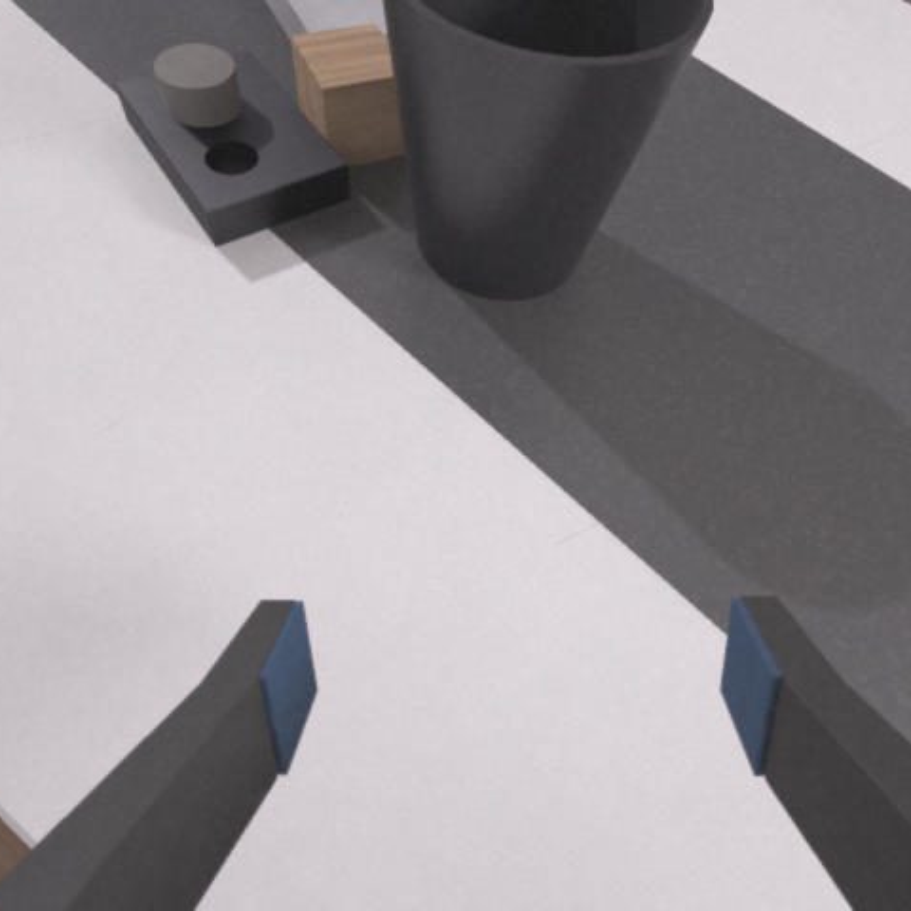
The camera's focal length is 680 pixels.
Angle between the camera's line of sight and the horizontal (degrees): 60
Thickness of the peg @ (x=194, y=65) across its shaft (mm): 27
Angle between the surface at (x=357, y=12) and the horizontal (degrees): 0
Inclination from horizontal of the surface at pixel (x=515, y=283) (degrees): 82
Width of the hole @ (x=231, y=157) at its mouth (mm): 18
